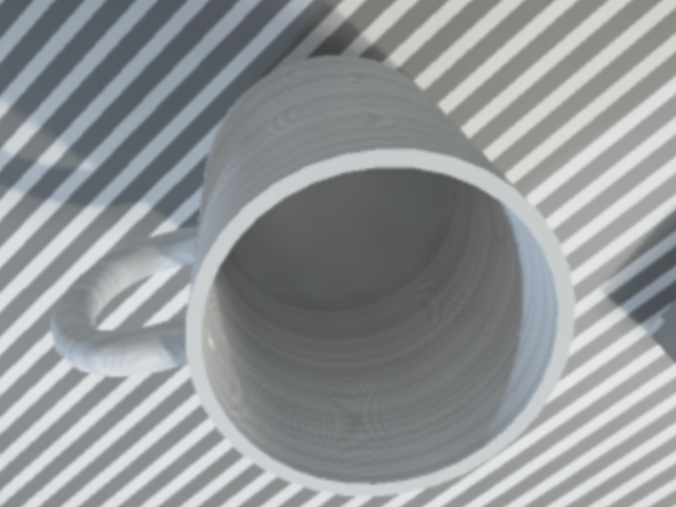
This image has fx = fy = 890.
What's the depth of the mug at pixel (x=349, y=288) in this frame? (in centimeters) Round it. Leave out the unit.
27
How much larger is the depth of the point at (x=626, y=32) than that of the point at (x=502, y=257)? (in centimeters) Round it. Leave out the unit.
5
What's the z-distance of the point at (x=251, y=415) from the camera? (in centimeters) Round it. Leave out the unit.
18
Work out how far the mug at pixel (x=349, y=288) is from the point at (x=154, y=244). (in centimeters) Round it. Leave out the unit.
6
